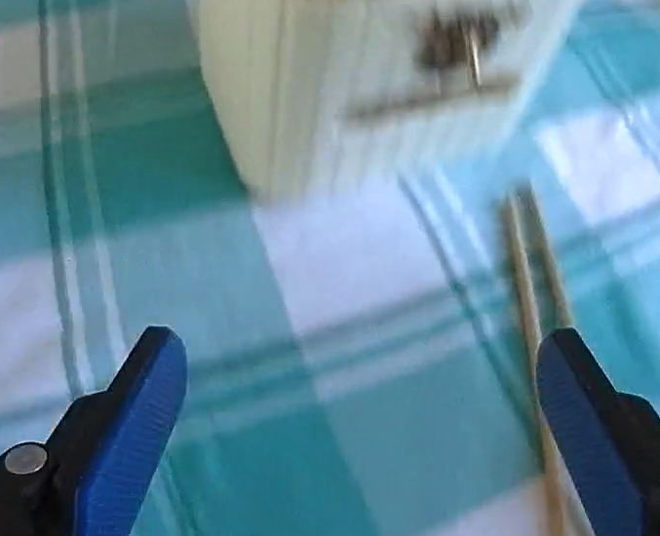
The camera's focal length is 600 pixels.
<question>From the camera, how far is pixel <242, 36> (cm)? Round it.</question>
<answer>Estimated at 22 centimetres.</answer>
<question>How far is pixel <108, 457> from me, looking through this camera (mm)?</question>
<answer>Maybe 85 millimetres.</answer>
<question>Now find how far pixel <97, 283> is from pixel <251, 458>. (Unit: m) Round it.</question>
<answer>Straight line: 0.10 metres.</answer>
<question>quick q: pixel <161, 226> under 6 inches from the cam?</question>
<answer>no</answer>
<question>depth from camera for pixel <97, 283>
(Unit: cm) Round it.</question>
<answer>Close to 26 centimetres.</answer>
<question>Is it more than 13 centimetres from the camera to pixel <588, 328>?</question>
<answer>yes</answer>
